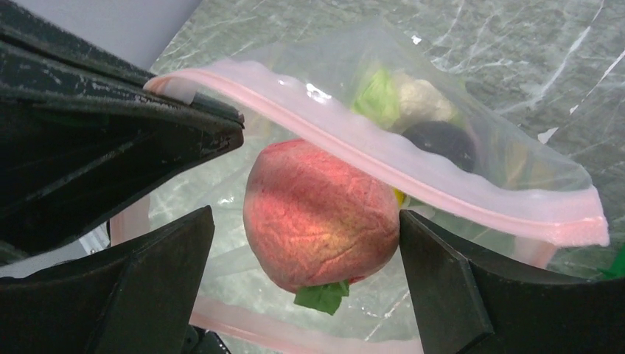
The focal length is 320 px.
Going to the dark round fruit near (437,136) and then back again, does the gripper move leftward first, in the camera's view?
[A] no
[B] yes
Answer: A
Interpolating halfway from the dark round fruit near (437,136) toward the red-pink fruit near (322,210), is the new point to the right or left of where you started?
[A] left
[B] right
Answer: A
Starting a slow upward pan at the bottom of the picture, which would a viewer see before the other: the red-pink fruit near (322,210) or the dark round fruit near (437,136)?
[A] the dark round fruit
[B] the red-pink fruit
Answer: B
